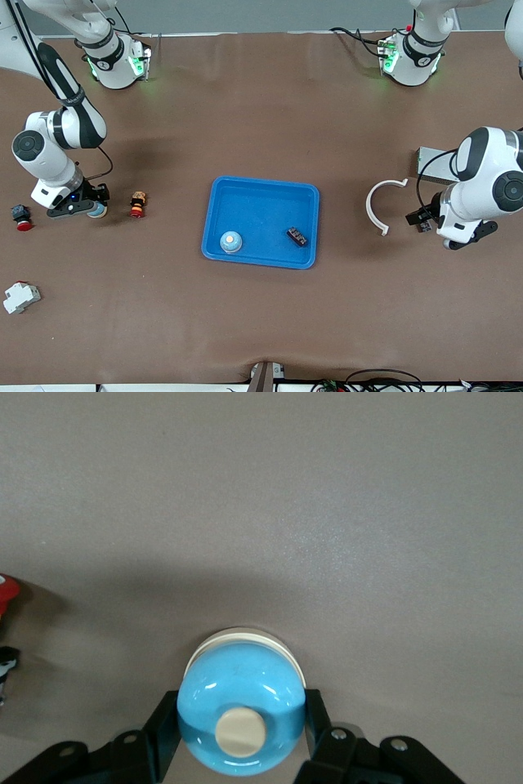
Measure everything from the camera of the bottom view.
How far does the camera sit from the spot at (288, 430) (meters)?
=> Depth: 0.156 m.
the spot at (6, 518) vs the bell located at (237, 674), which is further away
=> The spot at (6, 518) sits farther back.
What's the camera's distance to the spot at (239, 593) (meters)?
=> The camera is 0.161 m from the spot at (239, 593).
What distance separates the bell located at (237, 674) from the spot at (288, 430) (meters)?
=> ~0.119 m
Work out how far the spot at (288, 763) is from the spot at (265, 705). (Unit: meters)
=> It comes to 0.061 m.
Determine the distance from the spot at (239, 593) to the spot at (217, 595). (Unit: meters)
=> Looks like 0.011 m.
